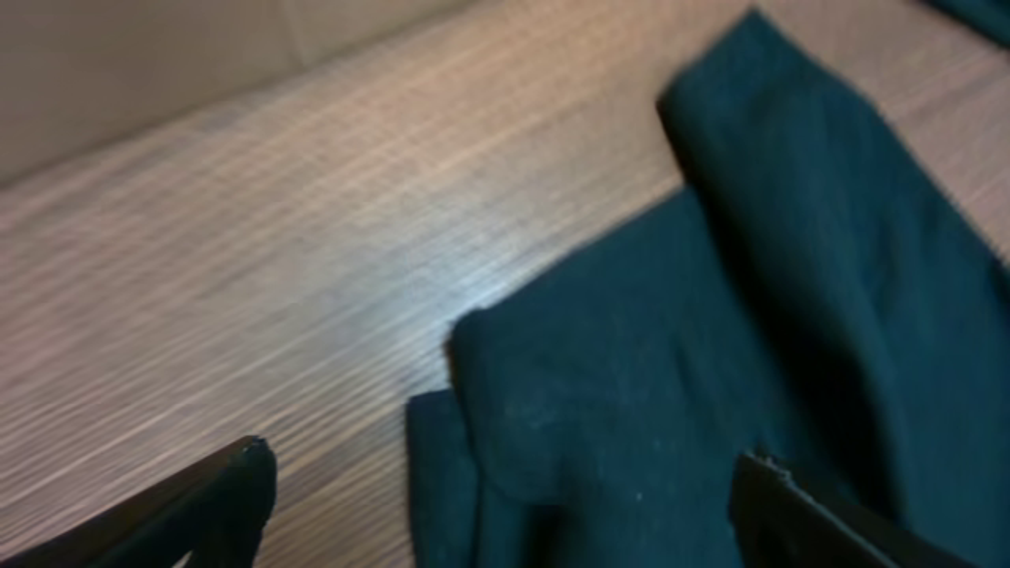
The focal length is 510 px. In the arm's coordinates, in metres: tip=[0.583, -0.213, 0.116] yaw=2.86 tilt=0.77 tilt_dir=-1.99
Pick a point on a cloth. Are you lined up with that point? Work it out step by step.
Cloth: at (777, 322)
Where the gripper would land if lowered vertically: (464, 455)
Gap right in the picture ≈ 0.142 m
Gap up in the picture ≈ 0.059 m
Picture right, in the arm's axes = (cos(yaw), sin(yaw)) = (cos(2.86), sin(2.86)) = (-0.961, 0.278)
Picture up, in the arm's axes = (-sin(yaw), cos(yaw)) = (-0.278, -0.961)
Move = gap right × picture right + gap up × picture up = 0.142 × (-0.961, 0.278) + 0.059 × (-0.278, -0.961) = (-0.153, -0.017) m
Target = tip + move = (0.583, -0.213) + (-0.153, -0.017) = (0.430, -0.230) m
Distance to move = √((-0.153)² + (-0.017)²) = 0.154 m
Lined up (within 0.02 m)? 0.154 ≥ 0.02, so no
